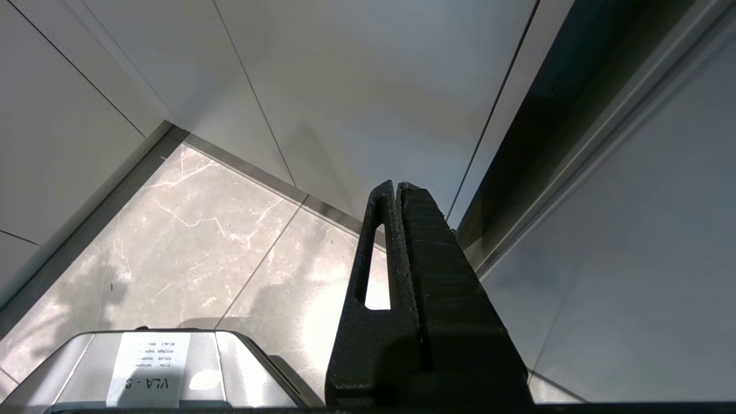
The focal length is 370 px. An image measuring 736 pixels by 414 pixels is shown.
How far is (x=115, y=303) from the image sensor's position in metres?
0.821

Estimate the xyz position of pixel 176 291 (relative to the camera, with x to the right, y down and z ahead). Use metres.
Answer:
(-0.439, 0.188, 0.834)

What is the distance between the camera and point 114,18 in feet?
1.837

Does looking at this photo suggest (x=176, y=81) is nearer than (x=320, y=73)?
No

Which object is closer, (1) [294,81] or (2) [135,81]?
(1) [294,81]

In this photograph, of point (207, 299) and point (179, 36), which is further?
point (207, 299)

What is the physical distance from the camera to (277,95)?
1.707 ft

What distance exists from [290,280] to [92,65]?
57.1 cm

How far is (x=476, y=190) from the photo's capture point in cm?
49.7

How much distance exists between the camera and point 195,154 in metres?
0.964

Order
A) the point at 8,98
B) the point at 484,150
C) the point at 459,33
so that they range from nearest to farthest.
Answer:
the point at 459,33, the point at 484,150, the point at 8,98

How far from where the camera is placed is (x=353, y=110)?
0.459m

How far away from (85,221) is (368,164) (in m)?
0.746

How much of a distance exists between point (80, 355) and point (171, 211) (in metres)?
0.435

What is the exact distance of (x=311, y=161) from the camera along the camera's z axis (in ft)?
2.163

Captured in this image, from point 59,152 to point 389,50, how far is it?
0.712 metres

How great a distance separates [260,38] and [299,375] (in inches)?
25.61

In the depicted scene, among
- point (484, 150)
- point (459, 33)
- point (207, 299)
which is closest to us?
point (459, 33)

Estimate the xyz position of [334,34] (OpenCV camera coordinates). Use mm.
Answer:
(-35, -171, 361)

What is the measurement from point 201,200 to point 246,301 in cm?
28.4

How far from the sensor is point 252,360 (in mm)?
528

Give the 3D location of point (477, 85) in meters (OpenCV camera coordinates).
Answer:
(0.098, -0.112, 0.335)

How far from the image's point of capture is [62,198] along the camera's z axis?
753 mm
